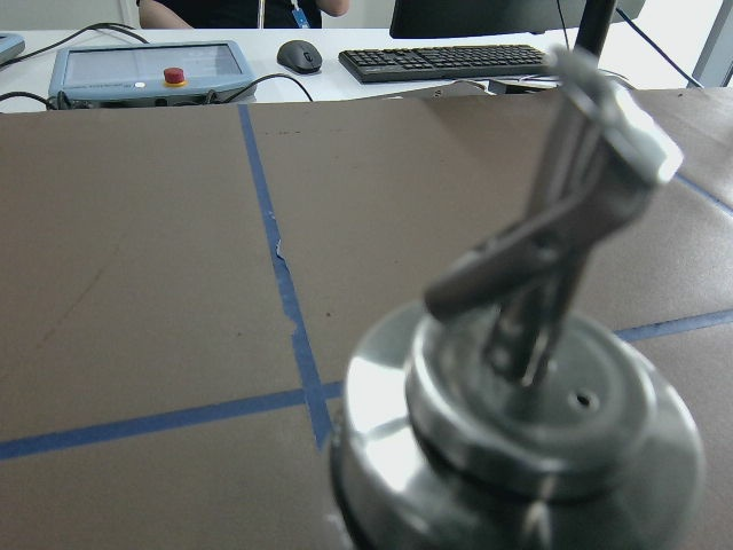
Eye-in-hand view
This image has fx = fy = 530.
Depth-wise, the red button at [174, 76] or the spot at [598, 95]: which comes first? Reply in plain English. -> The spot at [598, 95] is nearer.
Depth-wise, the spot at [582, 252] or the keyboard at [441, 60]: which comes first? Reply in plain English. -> The spot at [582, 252] is nearer.
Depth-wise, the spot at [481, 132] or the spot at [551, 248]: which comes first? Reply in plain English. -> The spot at [551, 248] is nearer.
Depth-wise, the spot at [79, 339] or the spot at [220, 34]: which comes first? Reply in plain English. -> The spot at [79, 339] is nearer.
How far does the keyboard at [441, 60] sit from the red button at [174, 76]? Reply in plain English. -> Estimated: 20.3 inches.
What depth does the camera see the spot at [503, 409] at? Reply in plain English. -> 6.2 inches.
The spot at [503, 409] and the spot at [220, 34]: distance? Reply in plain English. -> Best guess: 45.5 inches.
